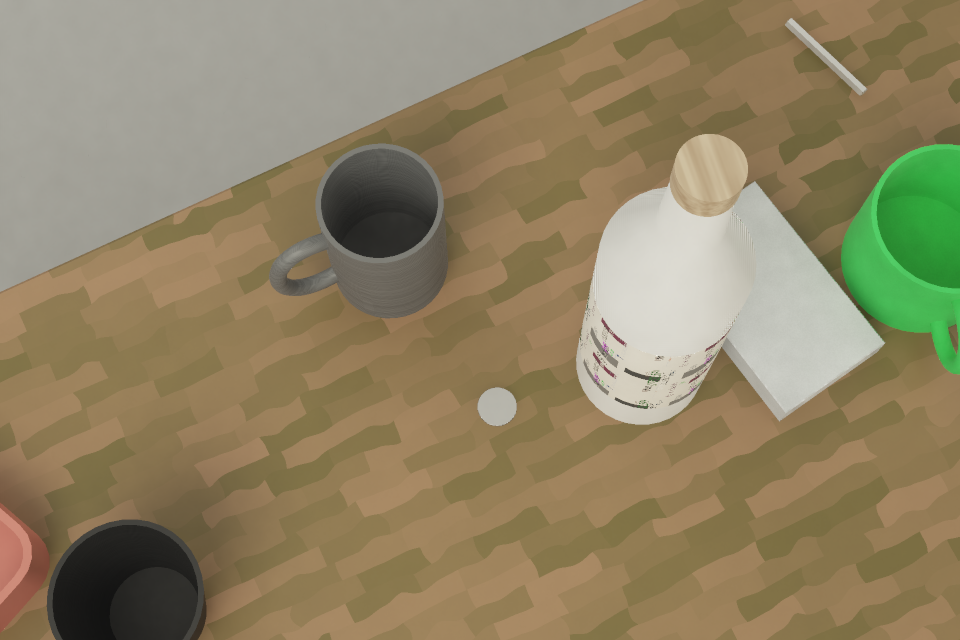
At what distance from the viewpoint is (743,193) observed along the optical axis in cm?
91.5

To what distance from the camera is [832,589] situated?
0.868m

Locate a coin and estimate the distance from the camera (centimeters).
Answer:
[497,406], 89.7 centimeters

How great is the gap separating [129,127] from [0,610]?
41.81 inches

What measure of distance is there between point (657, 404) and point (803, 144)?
21.2cm

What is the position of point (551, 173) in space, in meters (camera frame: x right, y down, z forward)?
(0.044, -0.091, 0.943)

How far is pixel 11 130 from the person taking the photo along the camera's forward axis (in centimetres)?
181.3

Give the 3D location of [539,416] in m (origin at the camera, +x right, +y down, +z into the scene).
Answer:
(0.035, 0.057, 0.898)

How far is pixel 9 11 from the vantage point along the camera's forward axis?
185.9cm

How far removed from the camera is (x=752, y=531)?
877 mm

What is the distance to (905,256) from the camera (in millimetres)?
922

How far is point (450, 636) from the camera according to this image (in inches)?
33.88

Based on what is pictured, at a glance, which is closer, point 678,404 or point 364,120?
point 678,404

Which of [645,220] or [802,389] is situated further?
[802,389]

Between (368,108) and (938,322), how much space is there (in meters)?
1.045

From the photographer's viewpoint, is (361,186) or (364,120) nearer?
(361,186)

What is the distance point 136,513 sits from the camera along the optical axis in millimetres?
882

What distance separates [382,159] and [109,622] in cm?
30.4
